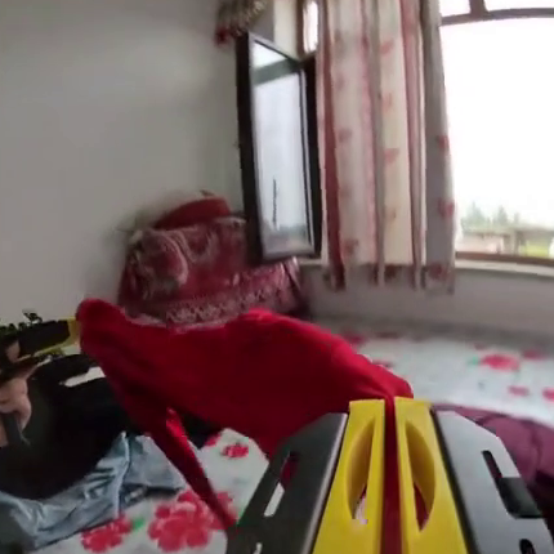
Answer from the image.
Operator: Is it pixel x=497, y=308 or pixel x=174, y=156 that's farther from the camera?
A. pixel x=497, y=308 B. pixel x=174, y=156
Robot: B.
Operator: How far does pixel x=137, y=193 lie from the point of view of this shot?
A. 1.37 meters B. 5.40 meters C. 0.69 meters D. 2.72 meters
Robot: D.
Operator: Of pixel x=358, y=227 and pixel x=423, y=379, which sits deeper in the scene?
A. pixel x=423, y=379 B. pixel x=358, y=227
Robot: B.
Operator: Can you see whether pixel x=218, y=170 or pixel x=326, y=155 is farther from the camera?
A. pixel x=218, y=170 B. pixel x=326, y=155
Robot: A.
